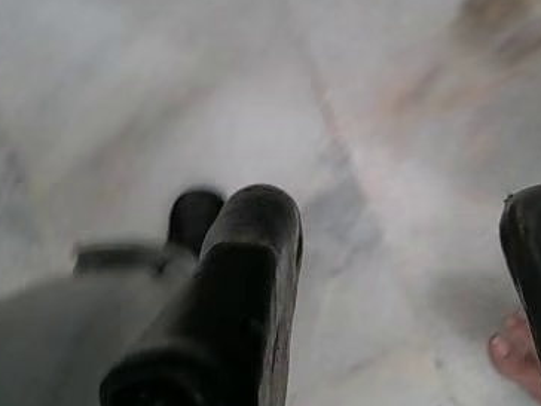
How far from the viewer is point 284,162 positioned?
24.49 inches

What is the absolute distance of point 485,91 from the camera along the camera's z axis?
0.61 metres

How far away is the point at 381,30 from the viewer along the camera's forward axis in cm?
61.1

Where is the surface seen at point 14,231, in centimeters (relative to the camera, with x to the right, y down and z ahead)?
(-26.1, 2.8, 63.1)

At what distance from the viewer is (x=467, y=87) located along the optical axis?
610 millimetres

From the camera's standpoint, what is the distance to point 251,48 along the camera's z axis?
61.7cm

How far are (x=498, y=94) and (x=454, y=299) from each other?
0.729 ft

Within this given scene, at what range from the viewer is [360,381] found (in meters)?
0.64

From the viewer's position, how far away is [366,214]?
627 mm

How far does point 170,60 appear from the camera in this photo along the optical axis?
2.033 feet

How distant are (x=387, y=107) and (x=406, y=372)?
0.28 metres

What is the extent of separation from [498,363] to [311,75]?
33.2 centimetres

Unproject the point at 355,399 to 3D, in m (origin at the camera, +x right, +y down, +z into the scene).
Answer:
(0.091, 0.205, 0.640)

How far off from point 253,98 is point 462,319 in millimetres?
320

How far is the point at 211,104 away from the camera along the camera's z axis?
62.1 cm

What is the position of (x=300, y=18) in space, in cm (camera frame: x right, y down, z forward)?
(3.2, -19.4, 61.4)

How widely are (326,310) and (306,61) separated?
0.26 meters

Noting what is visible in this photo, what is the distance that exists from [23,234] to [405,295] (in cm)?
40.0
